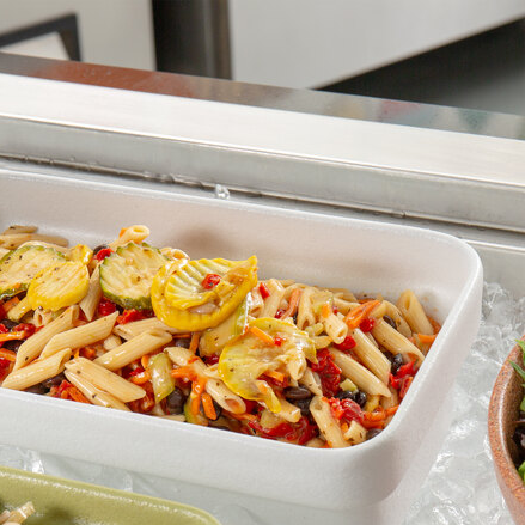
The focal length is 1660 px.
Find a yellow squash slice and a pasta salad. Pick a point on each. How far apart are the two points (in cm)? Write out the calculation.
Yellow squash slice: pixel (201, 291), depth ≈ 84.2 cm
Pasta salad: pixel (176, 340), depth ≈ 85.7 cm
Gap in the image plane ≈ 2.8 cm
Depth gap = 85.7 - 84.2 = 1.5 cm
Distance = √(gap in the image plane² + depth gap²) = √(2.8² + 1.5²) = 3.2 cm
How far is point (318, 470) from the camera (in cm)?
75.8
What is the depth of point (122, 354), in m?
0.852
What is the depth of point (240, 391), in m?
0.808
